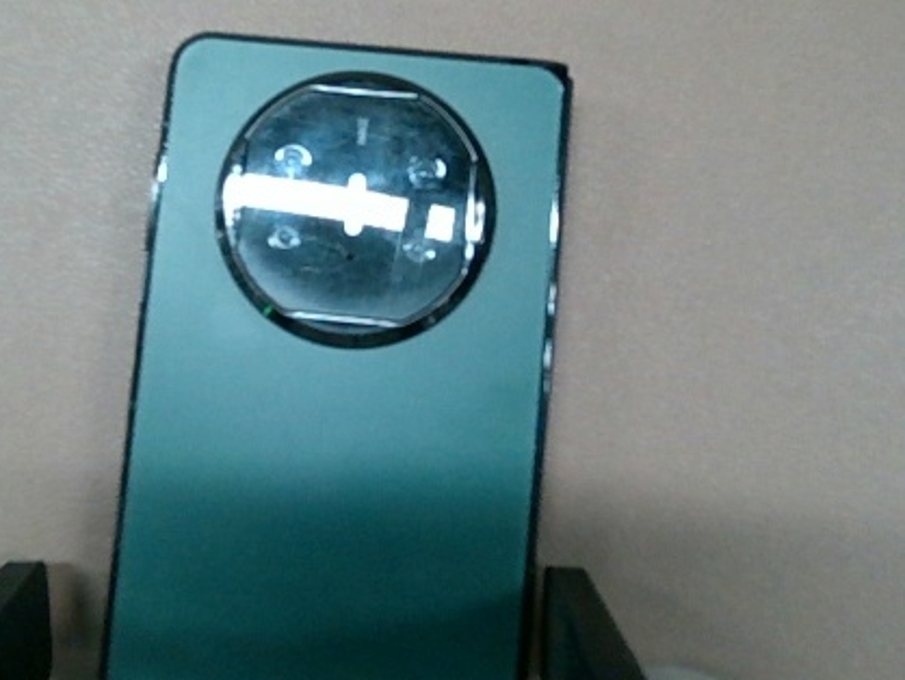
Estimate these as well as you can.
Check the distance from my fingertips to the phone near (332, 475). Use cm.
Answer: The separation between the fingertips and the phone near (332, 475) measures 4.0 cm.
